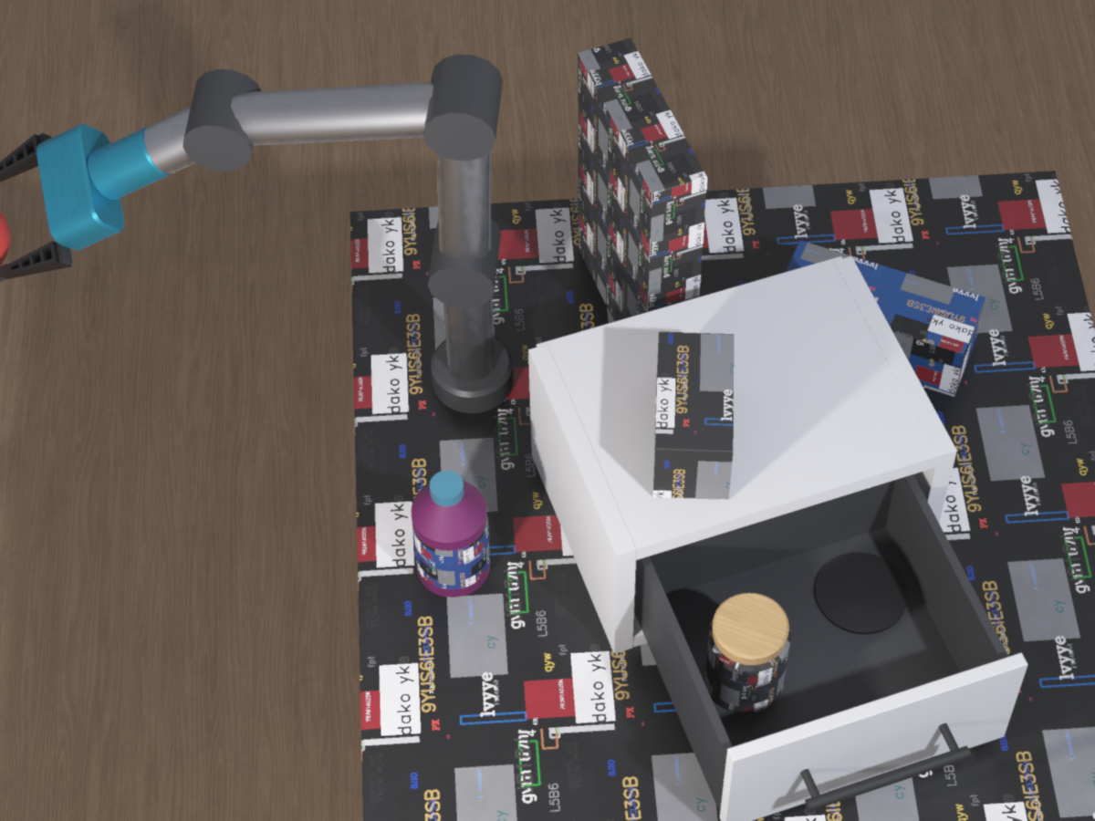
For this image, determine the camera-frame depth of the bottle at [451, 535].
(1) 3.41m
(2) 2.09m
2
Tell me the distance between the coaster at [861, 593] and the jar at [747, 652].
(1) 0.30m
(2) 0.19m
2
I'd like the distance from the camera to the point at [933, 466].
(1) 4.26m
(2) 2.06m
2
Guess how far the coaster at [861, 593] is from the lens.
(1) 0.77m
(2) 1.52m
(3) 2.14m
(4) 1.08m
3
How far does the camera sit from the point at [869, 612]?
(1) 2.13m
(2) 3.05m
1
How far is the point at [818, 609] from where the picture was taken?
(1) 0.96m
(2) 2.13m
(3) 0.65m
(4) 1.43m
2
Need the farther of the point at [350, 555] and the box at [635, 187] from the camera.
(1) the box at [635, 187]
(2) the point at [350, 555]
2
